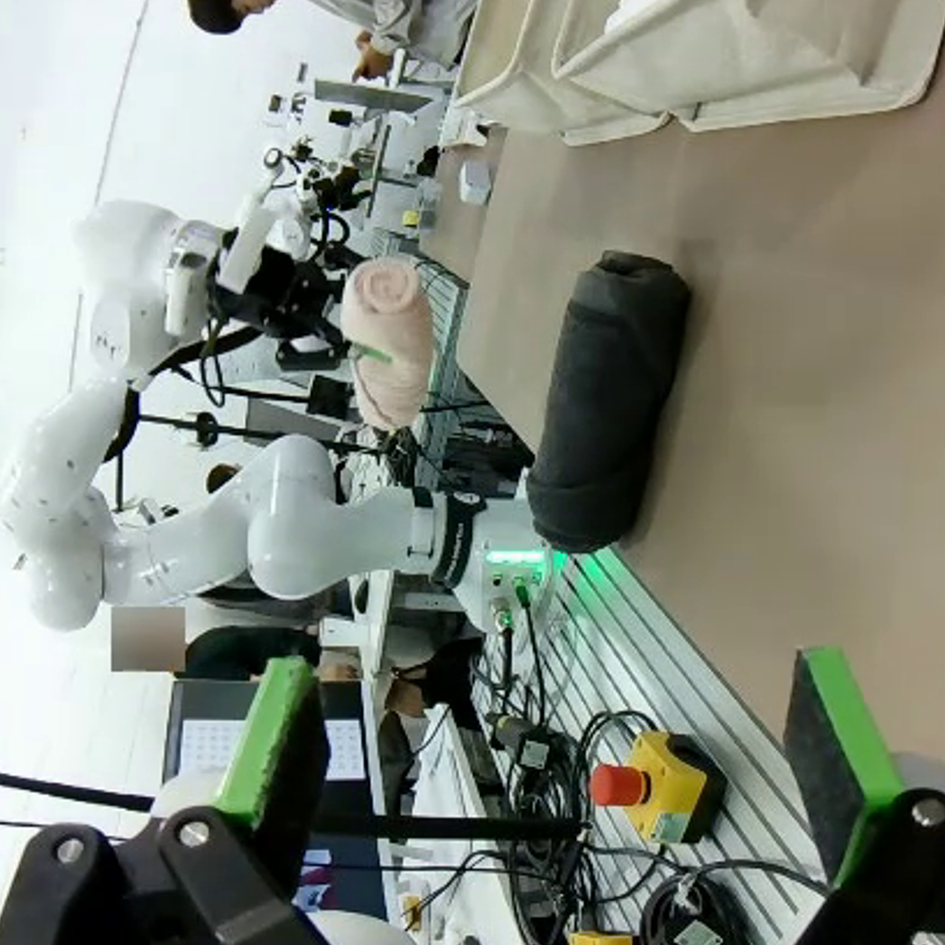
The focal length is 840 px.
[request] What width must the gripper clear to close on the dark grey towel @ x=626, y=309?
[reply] roughly 7.7 cm
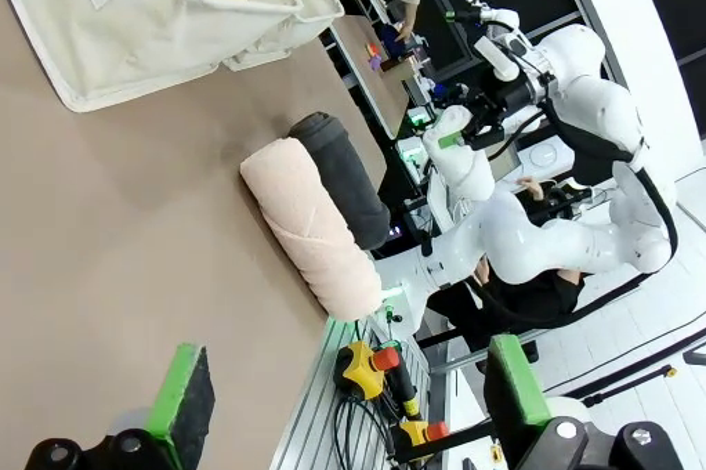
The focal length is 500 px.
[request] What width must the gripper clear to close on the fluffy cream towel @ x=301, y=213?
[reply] roughly 7.2 cm
